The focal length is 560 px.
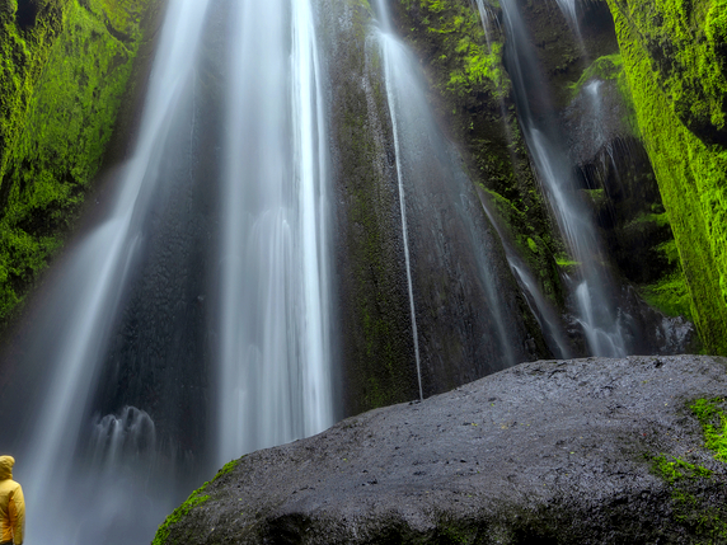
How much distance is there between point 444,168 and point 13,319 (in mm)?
7520

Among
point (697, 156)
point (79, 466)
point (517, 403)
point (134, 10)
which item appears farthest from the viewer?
point (134, 10)

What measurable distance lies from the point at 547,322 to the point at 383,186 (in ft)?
10.4

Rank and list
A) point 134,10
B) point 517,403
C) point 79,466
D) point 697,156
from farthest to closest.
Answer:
point 134,10, point 79,466, point 697,156, point 517,403

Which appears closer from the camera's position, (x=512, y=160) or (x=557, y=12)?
(x=512, y=160)

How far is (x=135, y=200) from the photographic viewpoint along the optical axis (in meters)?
10.4

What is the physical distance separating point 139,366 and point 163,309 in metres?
1.11

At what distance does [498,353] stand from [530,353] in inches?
16.7

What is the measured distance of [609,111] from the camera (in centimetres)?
1141

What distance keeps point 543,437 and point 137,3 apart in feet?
42.1

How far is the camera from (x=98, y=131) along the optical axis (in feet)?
33.2

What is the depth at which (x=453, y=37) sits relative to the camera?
1198 centimetres

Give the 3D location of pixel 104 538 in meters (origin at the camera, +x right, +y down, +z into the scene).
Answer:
(-4.24, 4.29, 9.00)

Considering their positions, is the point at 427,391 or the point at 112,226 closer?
the point at 427,391

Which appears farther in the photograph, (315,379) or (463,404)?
(315,379)

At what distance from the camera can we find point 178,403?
9910 mm

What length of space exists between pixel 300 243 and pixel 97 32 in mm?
6033

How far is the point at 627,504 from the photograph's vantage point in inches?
92.1

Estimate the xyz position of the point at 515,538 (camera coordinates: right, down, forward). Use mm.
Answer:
(531, 955, 2235)

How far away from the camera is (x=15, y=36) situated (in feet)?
19.6

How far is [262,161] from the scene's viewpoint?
35.6ft

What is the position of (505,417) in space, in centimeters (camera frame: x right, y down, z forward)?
(77, 80, 339)

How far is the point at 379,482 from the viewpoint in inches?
110
